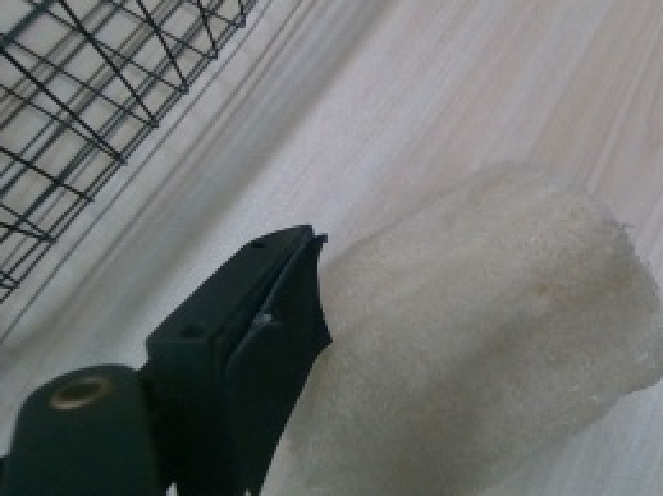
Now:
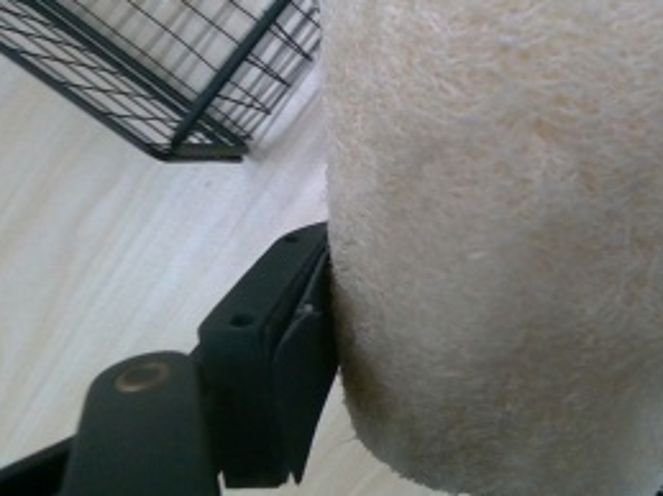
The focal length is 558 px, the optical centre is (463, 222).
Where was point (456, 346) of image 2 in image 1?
moved
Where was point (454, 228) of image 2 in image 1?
moved
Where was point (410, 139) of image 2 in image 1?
moved
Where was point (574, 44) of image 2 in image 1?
moved
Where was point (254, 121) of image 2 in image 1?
out of view
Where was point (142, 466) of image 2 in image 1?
on the gripper
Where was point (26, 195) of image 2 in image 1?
out of view
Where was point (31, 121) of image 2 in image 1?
out of view
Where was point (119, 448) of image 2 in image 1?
on the gripper
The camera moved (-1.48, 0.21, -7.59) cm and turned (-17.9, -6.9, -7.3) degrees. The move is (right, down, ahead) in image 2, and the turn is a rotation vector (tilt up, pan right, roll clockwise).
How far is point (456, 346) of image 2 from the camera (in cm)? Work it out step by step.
Same point in image 1: it moved, so can't triangulate
Estimated depth ≈ 7.0 cm
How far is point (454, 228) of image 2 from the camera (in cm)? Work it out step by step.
Same point in image 1: it moved, so can't triangulate
Estimated depth ≈ 6.5 cm
